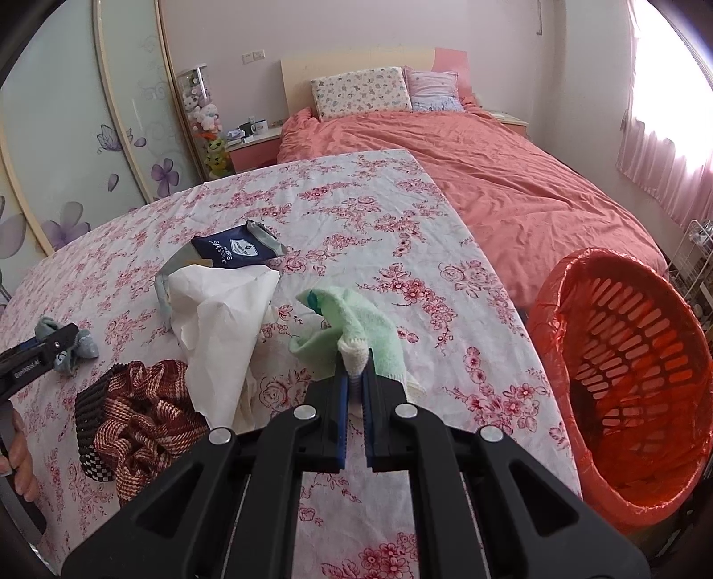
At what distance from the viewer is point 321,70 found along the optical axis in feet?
5.060

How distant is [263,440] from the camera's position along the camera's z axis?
0.062 m

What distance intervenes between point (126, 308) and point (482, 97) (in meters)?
2.812

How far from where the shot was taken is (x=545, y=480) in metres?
0.043

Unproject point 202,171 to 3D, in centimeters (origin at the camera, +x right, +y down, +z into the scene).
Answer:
(-134.1, -105.0, 199.3)

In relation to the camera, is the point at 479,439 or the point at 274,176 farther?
the point at 274,176

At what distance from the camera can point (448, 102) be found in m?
1.628

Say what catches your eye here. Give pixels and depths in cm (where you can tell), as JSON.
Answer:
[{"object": "pale green sock", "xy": [352, 325], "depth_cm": 11.2}, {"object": "woven scarf", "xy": [134, 414], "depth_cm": 10.0}, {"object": "dark blue wrapper", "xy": [234, 252], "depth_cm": 19.0}, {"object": "red basket", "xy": [633, 370]}, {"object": "flowered sheet", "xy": [379, 214], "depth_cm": 25.3}, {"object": "white tissue", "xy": [223, 330], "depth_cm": 12.3}]

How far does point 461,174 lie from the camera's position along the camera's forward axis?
89.1 centimetres

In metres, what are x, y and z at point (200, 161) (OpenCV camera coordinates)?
(-1.338, -1.118, 1.913)

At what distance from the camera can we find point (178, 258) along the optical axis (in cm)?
18.9

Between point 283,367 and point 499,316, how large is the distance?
13.9 centimetres

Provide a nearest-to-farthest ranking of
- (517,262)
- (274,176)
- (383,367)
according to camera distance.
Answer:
(383,367), (274,176), (517,262)

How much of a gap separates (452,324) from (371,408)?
99mm

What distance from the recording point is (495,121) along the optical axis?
1.486m

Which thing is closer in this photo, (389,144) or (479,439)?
(479,439)

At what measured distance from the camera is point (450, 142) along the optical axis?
1181mm

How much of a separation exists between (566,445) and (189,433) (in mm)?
193
